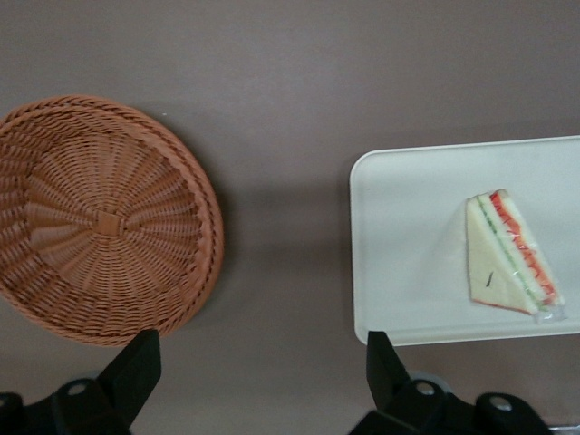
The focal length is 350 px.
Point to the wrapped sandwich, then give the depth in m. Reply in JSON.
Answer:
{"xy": [509, 250], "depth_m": 0.391}

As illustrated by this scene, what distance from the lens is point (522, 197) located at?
0.44m

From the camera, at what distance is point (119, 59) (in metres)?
0.40

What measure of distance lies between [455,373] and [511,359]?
3.17 inches

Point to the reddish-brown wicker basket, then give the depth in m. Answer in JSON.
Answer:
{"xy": [101, 218], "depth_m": 0.432}

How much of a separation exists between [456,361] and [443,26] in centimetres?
43.3

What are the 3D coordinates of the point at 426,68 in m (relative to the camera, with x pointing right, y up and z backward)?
(0.153, 0.175, -0.398)

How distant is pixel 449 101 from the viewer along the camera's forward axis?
0.41 metres

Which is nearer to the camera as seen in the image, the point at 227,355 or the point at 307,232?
the point at 307,232

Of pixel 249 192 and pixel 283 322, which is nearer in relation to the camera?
pixel 249 192

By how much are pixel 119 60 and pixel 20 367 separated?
17.67 inches

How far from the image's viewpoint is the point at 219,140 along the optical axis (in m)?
0.42

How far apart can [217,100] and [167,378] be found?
1.283 ft

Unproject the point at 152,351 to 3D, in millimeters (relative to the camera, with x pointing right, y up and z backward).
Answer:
(-57, -52, -142)

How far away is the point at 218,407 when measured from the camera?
51.7 centimetres

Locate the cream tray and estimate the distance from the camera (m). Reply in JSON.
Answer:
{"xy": [408, 226], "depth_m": 0.445}

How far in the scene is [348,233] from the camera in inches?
17.66

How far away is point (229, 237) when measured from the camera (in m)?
0.45

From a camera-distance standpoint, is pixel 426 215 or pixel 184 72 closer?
pixel 184 72

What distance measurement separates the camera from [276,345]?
19.30 inches
